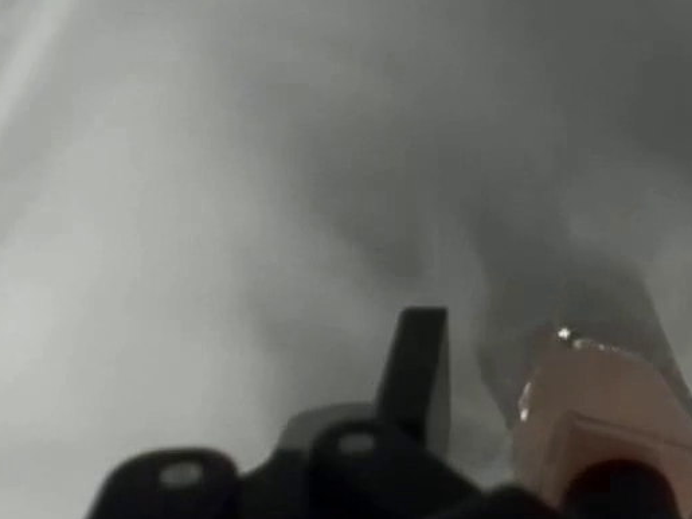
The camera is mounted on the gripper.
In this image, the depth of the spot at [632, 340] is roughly 188 mm.
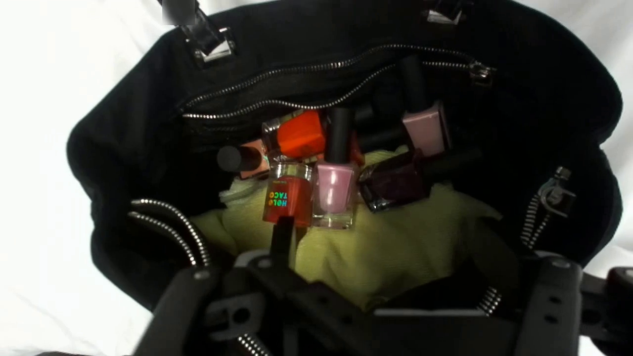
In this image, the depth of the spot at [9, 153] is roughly 358 mm.
